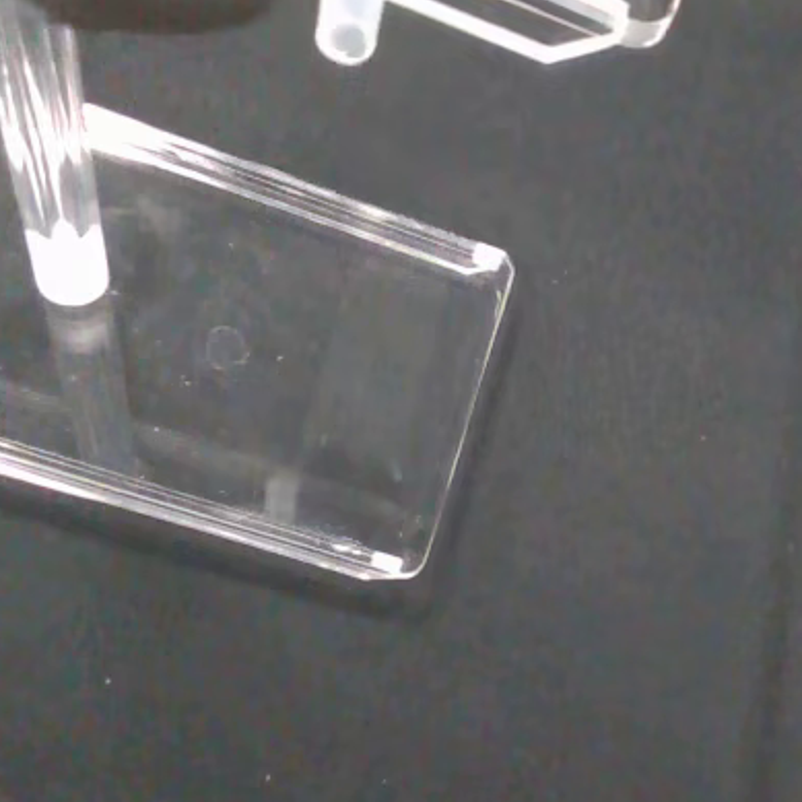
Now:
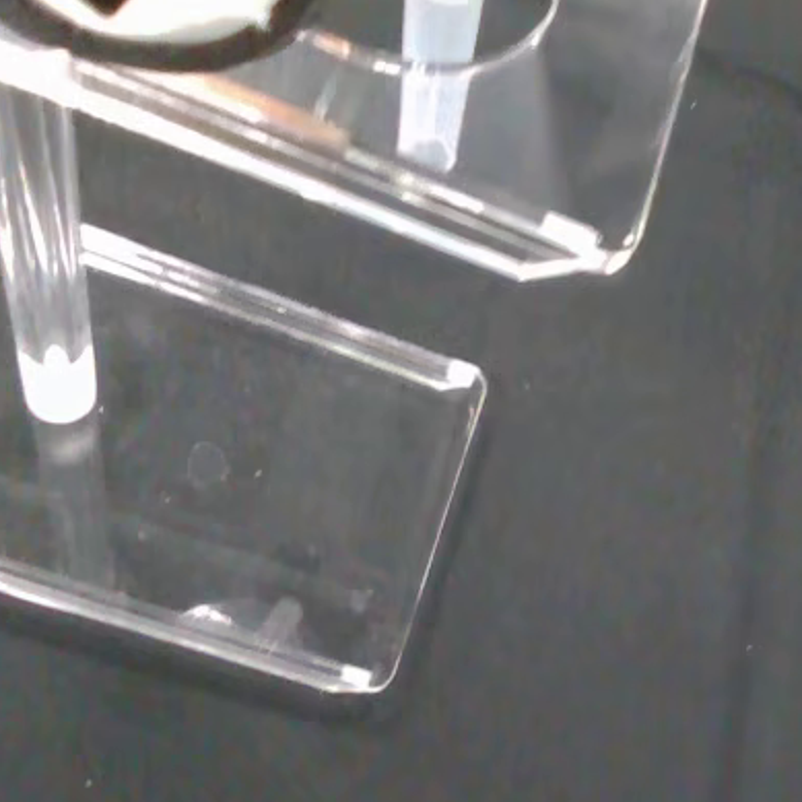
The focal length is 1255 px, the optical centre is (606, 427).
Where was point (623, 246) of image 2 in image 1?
[658, 18]
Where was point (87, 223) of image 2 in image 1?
[90, 103]
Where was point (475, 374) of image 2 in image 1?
[502, 257]
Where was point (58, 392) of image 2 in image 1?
[69, 273]
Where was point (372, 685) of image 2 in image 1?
[403, 572]
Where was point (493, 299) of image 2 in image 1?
[519, 191]
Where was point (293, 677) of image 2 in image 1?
[323, 564]
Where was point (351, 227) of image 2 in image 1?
[371, 111]
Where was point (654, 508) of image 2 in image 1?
[690, 401]
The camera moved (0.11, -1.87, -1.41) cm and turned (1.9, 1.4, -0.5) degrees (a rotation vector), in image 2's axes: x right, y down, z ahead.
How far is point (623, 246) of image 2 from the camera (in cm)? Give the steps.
In image 1: (658, 18)
Lens distortion: small
With the camera's turn undone = (658, 18) rotated by (-1.9, -1.4, 0.5) degrees = (630, 64)
Shift in y = 64 − 246 = -182 px
Pixels from centre = 64 − 427 = -363 px
Depth = (focal length × move down − pixels from centre × move ahead) / shift = (1255 × (-1.87) − (-363) × (-1.41)) / (-182) = (-2346.85 − 511.83) / (-182) = -2858.68 / (-182) = 15.7 cm
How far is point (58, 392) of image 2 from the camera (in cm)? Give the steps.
In image 1: (69, 273)
Lens distortion: small
With the camera's turn undone = (69, 273) rotated by (-1.9, -1.4, 0.5) degrees = (36, 309)
Shift in y = 309 − 392 = -83 px
Pixels from centre = 309 − 427 = -118 px
Depth = (focal length × move down − pixels from centre × move ahead) / shift = (1255 × (-1.87) − (-118) × (-1.41)) / (-83) = (-2346.85 − 166.38) / (-83) = -2513.23 / (-83) = 30.3 cm
